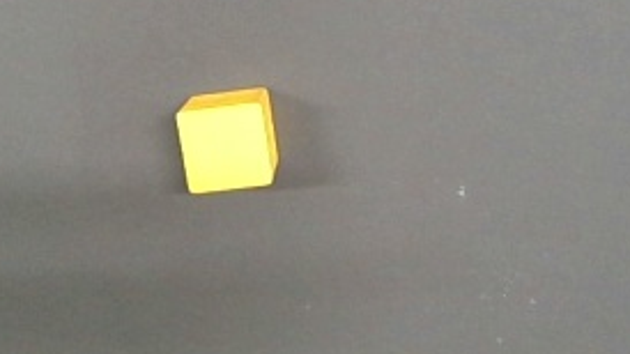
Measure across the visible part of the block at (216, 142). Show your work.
True span ≈ 5.5 cm
Endpoints: (182, 147), (275, 135)
Span in the image = √((275 − 182)² + (147 − 135)²) = 94 px
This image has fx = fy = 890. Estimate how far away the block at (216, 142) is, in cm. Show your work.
Distance from the camera = focal length × true span / span in the image = 890 × 5.5 / 94 = 52.1 cm
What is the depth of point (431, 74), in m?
0.55
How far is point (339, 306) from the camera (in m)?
0.59
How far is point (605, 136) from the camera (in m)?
0.55
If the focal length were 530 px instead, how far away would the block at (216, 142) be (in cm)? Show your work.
Distance from the camera = focal length × true span / span in the image = 530 × 5.5 / 94 = 31.0 cm
